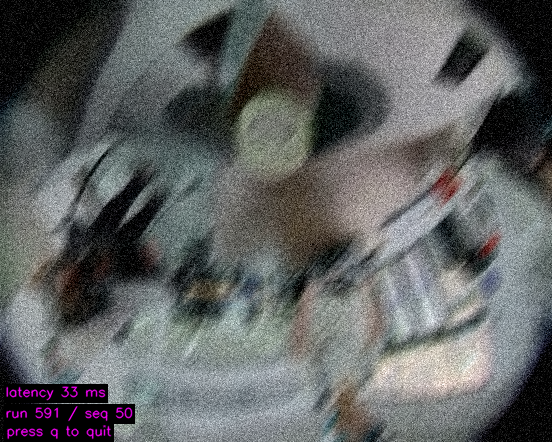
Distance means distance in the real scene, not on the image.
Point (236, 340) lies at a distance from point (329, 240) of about 5307 millimeters.
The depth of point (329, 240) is 376 millimeters.
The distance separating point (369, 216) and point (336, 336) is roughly 606 millimeters.
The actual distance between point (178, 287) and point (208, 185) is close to 1248 millimeters.
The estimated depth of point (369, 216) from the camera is 301 millimeters.
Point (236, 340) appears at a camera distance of 3508 millimeters.
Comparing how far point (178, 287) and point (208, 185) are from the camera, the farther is point (208, 185).
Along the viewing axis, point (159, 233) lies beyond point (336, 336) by 1172 millimeters.
